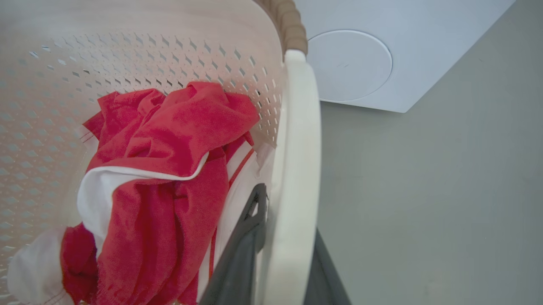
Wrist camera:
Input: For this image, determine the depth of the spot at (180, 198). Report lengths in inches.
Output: 6.0 in
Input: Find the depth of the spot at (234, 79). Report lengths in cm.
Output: 18.4 cm
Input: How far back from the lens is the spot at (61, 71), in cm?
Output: 20.8 cm
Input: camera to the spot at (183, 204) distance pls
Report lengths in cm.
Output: 15.1 cm
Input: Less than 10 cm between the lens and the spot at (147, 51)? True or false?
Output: false
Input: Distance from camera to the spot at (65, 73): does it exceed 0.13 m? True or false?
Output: true
